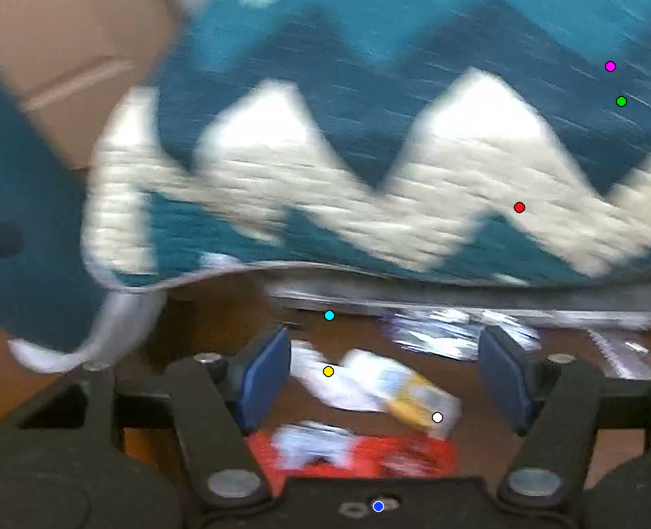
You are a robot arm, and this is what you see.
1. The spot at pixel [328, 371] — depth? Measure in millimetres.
Somewhere near 623 millimetres.
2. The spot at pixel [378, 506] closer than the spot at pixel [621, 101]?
Yes.
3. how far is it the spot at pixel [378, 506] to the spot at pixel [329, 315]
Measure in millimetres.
approx 629 millimetres
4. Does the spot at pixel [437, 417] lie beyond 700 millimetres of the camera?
No.
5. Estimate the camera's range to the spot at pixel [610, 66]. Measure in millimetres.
That's 260 millimetres.
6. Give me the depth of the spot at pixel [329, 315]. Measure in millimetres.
I'd say 684 millimetres.
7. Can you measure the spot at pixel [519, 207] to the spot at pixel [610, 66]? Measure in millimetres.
It's about 109 millimetres.
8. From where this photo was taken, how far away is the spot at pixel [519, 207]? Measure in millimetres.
Close to 305 millimetres.
